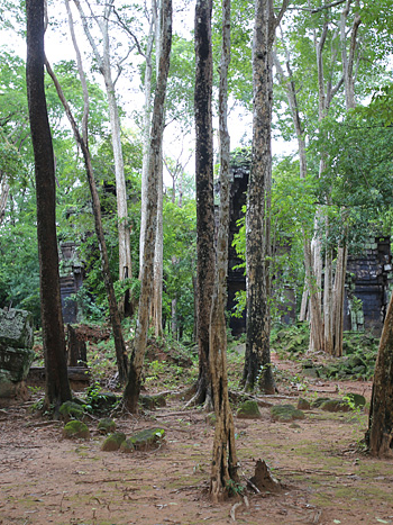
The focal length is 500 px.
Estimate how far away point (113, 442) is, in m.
6.051
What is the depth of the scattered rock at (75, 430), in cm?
671.9
